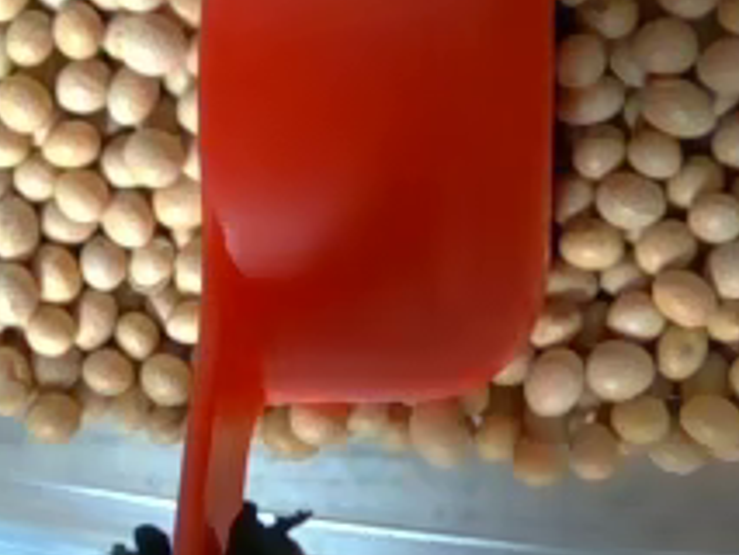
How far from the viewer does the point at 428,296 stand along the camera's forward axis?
105 mm

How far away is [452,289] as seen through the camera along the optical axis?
0.346ft

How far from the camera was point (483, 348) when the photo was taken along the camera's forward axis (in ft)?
0.355

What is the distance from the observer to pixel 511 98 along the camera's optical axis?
4.13 inches

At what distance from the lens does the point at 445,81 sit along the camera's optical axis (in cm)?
10.2

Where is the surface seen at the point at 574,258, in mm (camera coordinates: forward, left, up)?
(127, -21, 2)

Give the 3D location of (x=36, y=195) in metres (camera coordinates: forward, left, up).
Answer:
(0.126, 0.039, 0.009)

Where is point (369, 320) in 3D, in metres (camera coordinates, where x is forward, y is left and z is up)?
(0.104, 0.000, -0.004)

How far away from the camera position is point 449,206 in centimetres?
10.4

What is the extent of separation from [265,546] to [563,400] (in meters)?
0.053

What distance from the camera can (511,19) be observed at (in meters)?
0.104

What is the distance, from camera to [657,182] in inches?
4.87

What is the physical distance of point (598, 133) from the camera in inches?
4.83
